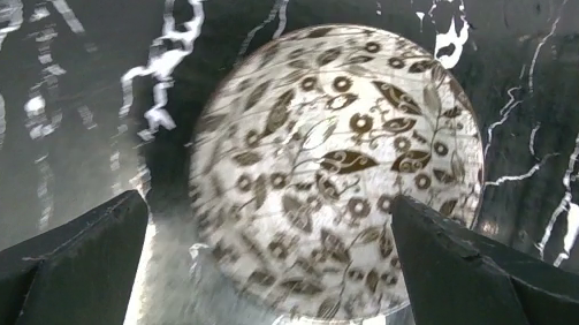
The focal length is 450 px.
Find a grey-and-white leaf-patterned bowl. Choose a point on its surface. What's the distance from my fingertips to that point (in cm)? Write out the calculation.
Where the fingertips would meet: pixel (271, 205), depth ≈ 14.9 cm
Grey-and-white leaf-patterned bowl: pixel (340, 119), depth ≈ 21.5 cm
Ahead = object depth − fingertip depth = 21.5 − 14.9 = 6.6 cm
Right of the fingertips ≈ 3.2 cm
Down from the fingertips ≈ -3.3 cm
Straight-line distance = √(ahead² + right² + down²) = √(6.6² + 3.2² + (-3.3)²) = 8.0 cm
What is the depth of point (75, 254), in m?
0.096
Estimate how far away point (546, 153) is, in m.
0.246
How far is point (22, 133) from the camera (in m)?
0.209
